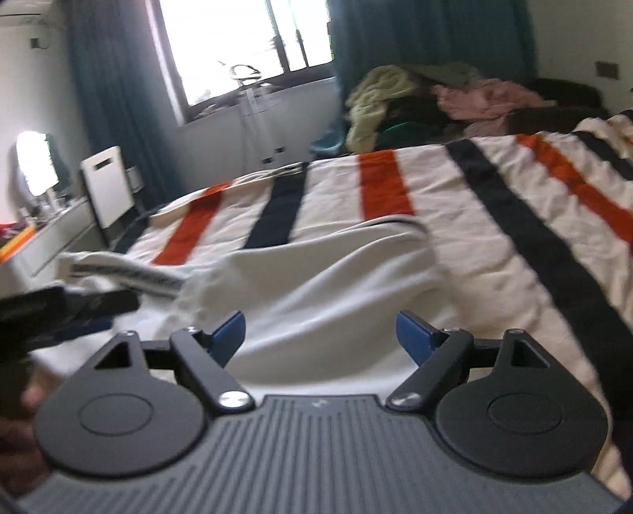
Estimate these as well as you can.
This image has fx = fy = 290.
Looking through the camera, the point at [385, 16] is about 126.2 centimetres away.
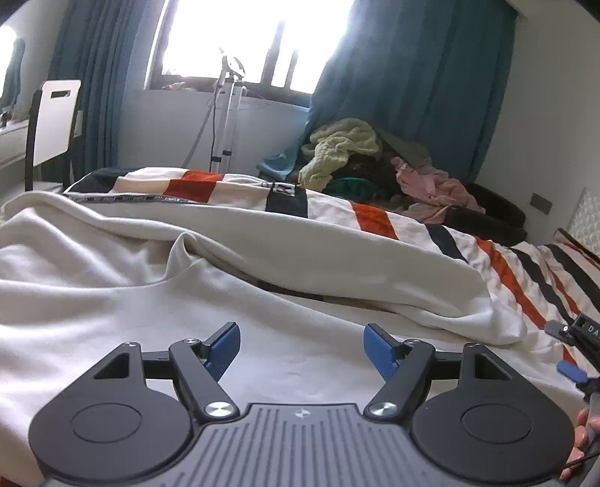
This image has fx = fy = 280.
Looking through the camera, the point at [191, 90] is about 140.4 centimetres away.
